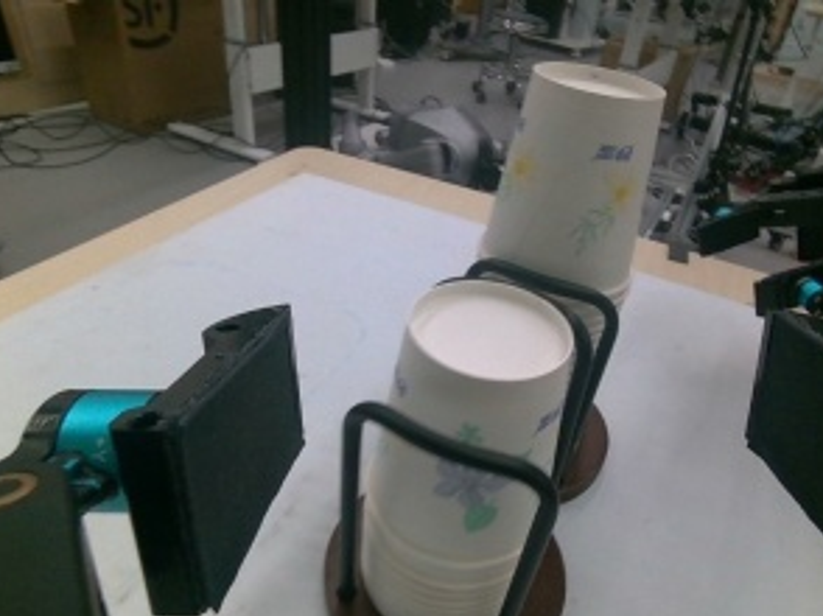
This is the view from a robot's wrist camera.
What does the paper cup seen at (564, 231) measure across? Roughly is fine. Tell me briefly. Looks like 6 centimeters.
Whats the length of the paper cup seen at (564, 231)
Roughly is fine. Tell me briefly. About 9 centimeters.
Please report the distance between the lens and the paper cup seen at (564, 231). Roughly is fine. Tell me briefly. Roughly 24 centimeters from the viewpoint.
